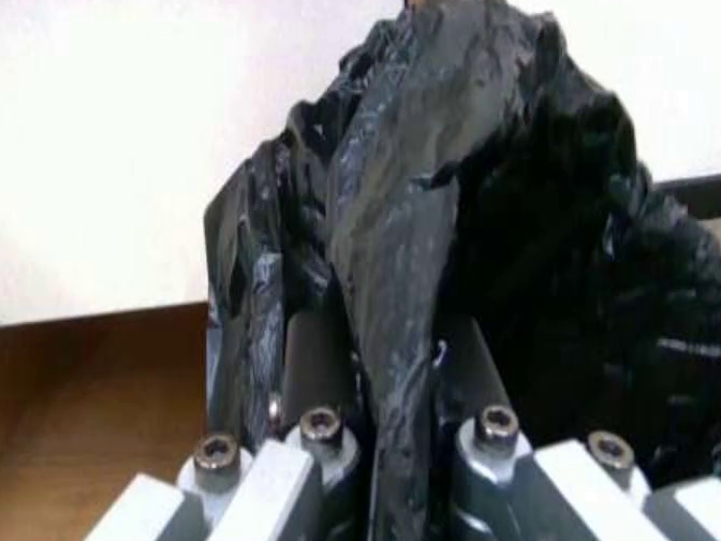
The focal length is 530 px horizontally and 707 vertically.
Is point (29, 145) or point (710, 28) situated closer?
point (29, 145)

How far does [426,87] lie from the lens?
0.118 meters

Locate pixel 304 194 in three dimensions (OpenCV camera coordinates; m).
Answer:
(-0.016, -0.016, 0.145)

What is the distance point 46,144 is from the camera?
19.9cm

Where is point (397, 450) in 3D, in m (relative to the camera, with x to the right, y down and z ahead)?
(0.007, 0.025, 0.095)

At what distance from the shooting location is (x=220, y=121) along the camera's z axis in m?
0.200

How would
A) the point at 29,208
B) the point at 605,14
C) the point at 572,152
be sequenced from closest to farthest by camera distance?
1. the point at 572,152
2. the point at 29,208
3. the point at 605,14

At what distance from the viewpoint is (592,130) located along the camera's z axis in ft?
0.539

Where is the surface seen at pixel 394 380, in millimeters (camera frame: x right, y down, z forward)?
(6, 16, 99)

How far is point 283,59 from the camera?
7.56 inches

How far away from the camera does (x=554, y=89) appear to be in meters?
0.153

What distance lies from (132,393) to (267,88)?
15.30 inches

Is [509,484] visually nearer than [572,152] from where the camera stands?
Yes

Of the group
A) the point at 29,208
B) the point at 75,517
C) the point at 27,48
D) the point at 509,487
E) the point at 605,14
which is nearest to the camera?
the point at 509,487

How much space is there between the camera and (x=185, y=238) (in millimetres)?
223

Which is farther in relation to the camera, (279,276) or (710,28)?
(710,28)

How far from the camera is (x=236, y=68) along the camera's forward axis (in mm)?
192

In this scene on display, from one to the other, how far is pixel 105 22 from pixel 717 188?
30.38 inches

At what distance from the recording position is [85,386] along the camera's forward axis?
51.0 centimetres

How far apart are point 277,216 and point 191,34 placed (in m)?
0.077

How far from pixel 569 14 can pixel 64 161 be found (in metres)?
0.556

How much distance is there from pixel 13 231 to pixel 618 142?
235mm

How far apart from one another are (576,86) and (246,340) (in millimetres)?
109
